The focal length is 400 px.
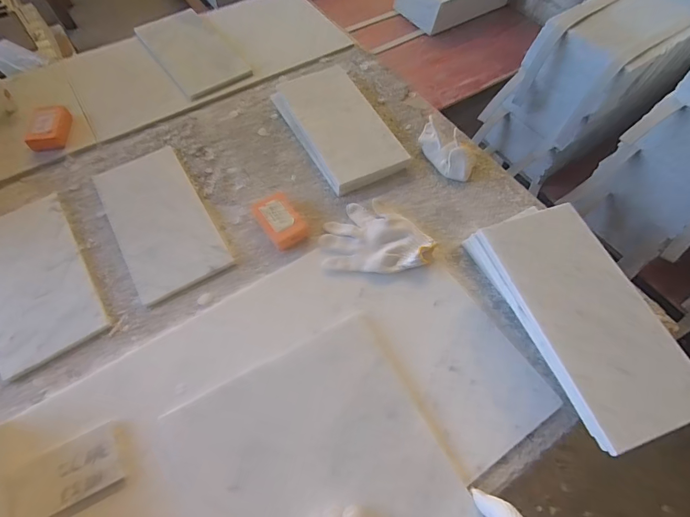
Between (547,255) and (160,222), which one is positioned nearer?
(547,255)

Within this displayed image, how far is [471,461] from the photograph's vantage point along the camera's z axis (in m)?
0.526

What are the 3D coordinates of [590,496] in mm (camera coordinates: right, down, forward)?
(745, 721, 1215)

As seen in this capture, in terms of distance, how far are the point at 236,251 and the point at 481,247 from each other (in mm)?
390

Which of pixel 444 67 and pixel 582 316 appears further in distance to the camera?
pixel 444 67

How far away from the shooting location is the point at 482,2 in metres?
1.951

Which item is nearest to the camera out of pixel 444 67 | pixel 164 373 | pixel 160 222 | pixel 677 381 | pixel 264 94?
pixel 677 381

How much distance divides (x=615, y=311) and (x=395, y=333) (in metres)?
0.284

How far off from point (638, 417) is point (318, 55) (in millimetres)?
905

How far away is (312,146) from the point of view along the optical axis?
772 mm

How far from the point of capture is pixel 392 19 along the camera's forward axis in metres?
2.013

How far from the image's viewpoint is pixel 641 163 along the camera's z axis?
1240 mm

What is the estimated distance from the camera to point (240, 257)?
0.669 meters

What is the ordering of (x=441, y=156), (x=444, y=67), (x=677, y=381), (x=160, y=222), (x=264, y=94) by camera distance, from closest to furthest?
(x=677, y=381)
(x=160, y=222)
(x=441, y=156)
(x=264, y=94)
(x=444, y=67)

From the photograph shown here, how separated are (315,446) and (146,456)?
0.710 ft

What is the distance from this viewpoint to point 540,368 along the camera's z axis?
1.950 feet

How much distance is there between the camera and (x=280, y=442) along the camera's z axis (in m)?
0.516

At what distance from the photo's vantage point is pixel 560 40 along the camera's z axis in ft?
4.138

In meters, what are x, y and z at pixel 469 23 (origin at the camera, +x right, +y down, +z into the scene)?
(0.622, -1.177, 2.004)

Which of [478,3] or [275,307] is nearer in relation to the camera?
[275,307]

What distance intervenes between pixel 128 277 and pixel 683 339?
5.568ft

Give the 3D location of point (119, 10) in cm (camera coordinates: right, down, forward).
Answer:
(-123.3, -135.6, 218.7)

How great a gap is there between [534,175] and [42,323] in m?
1.544
